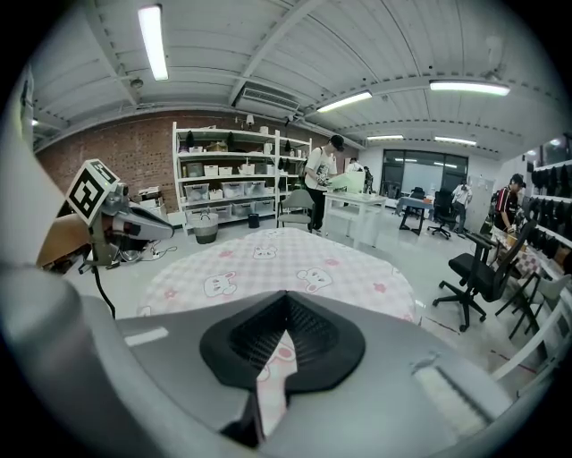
What's the camera's distance to point (289, 100)? Measure in feet. Number only.
=> 6.9
How far does point (261, 124) lie from the point of view of this shot? Measure in feet. Number only.
=> 8.5
What's the z-distance of point (241, 204) from the camera? Measure in feet. Number only.
=> 8.1
Distance of point (397, 275) from the lens? Measure in feet. Number only.
=> 1.0
Which has more distance from the camera: point (324, 261) or point (187, 186)?
=> point (187, 186)
